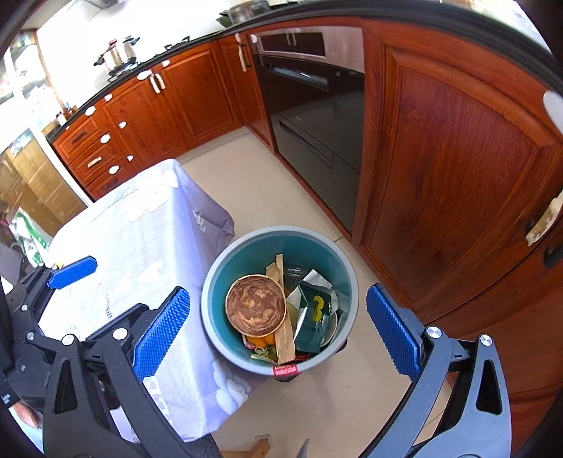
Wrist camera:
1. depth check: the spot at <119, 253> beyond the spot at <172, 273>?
Yes.
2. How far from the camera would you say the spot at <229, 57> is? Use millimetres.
About 879 mm.
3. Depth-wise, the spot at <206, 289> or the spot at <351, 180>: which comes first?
The spot at <206, 289>.
